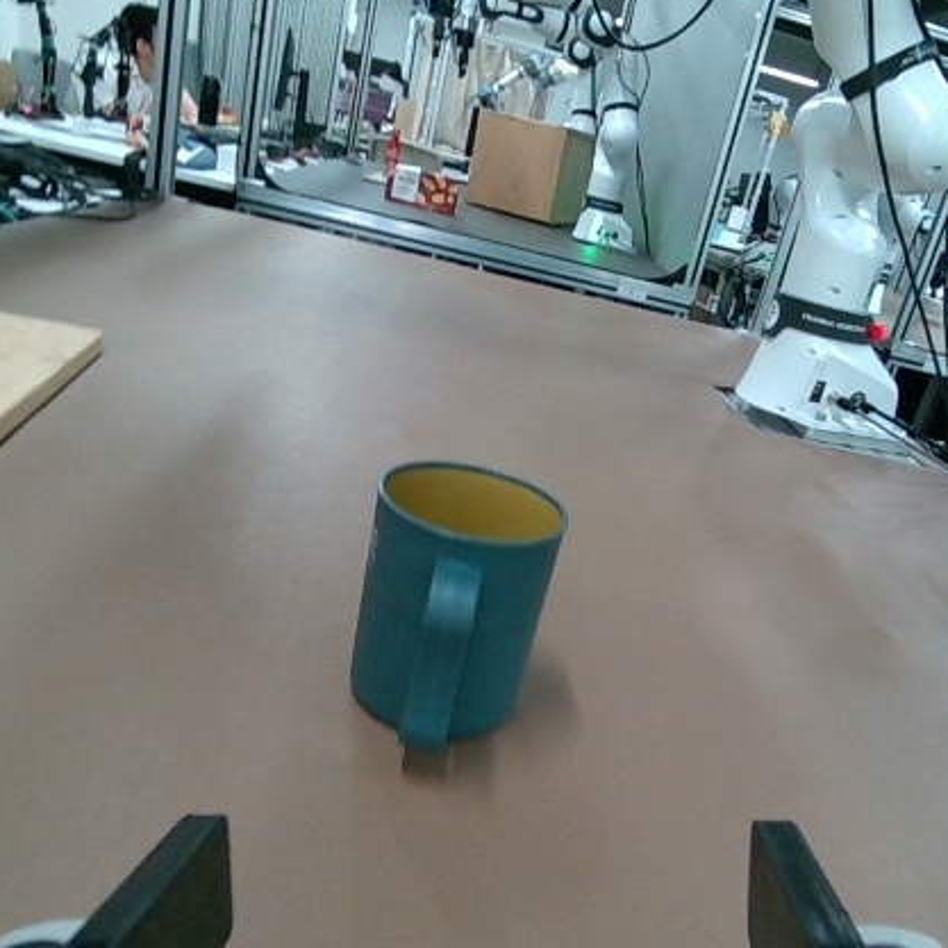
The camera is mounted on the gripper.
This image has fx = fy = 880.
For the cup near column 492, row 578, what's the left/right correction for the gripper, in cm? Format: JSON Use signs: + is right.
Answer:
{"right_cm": -1.2}
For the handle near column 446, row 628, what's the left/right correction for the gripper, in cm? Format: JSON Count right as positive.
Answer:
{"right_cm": -2.8}
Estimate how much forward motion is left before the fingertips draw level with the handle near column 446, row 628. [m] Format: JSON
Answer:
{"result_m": 0.166}
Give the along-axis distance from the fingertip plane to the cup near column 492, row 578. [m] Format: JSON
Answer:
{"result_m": 0.180}
